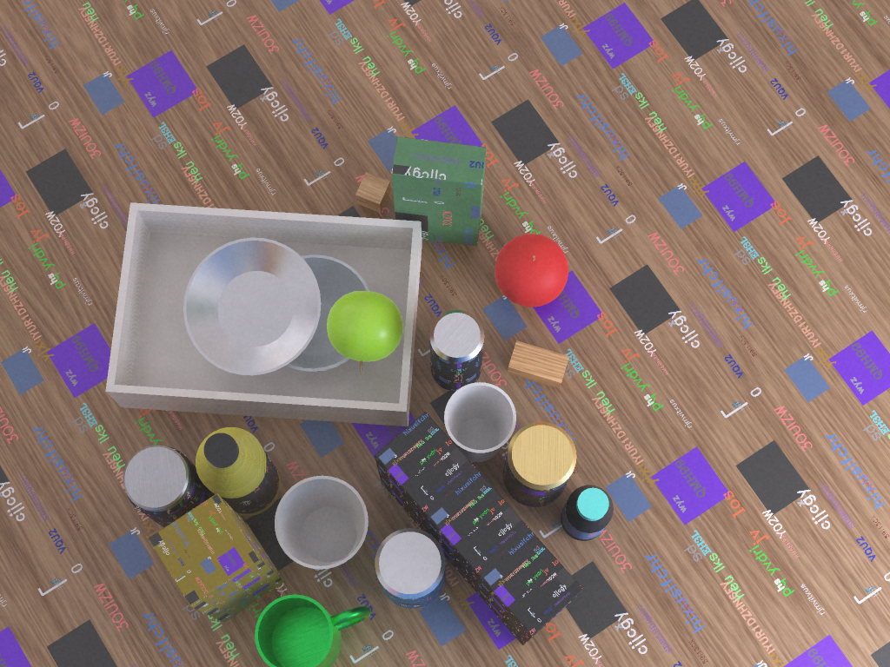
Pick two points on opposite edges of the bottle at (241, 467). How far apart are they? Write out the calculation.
True size ≈ 6.1 cm
Opposite edges: (216, 494), (262, 447)
Apparent size = sqrt((262 - 216)^2 + (494 - 447)^2) = 66 px
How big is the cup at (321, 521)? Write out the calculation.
True size ≈ 9.0 cm
Opposite edges: (288, 555), (354, 489)
Apparent size = sqrt((354 - 288)^2 + (555 - 489)^2) = 93 px
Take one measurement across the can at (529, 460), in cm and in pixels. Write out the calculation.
True size ≈ 6.5 cm
Opposite edges: (507, 449), (569, 479)
Apparent size = sqrt((569 - 507)^2 + (479 - 449)^2) = 69 px
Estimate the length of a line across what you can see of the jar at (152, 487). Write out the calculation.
True size ≈ 6.7 cm
Opposite edges: (131, 502), (192, 462)
Apparent size = sqrt((192 - 131)^2 + (502 - 462)^2) = 73 px
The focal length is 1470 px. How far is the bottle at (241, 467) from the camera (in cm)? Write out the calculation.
Depth = focal length * true size / apparent size = 1470 * 6.1 / 66 = 135.9 cm
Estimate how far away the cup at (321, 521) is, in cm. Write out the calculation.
Depth = focal length * true size / apparent size = 1470 * 9.0 / 93 = 142.3 cm
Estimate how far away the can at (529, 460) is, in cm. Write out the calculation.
Depth = focal length * true size / apparent size = 1470 * 6.5 / 69 = 138.5 cm
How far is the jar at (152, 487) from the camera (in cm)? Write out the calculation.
Depth = focal length * true size / apparent size = 1470 * 6.7 / 73 = 134.9 cm
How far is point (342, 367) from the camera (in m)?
1.540
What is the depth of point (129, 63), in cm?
163.3
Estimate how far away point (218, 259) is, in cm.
149.9
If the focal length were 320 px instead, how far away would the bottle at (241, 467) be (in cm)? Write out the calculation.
Depth = focal length * true size / apparent size = 320 * 6.1 / 66 = 29.6 cm
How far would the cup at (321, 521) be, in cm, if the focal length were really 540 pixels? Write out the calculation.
Depth = focal length * true size / apparent size = 540 * 9.0 / 93 = 52.3 cm
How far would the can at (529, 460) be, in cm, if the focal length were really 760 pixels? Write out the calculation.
Depth = focal length * true size / apparent size = 760 * 6.5 / 69 = 71.6 cm
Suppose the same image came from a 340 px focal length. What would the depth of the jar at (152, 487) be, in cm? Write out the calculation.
Depth = focal length * true size / apparent size = 340 * 6.7 / 73 = 31.2 cm
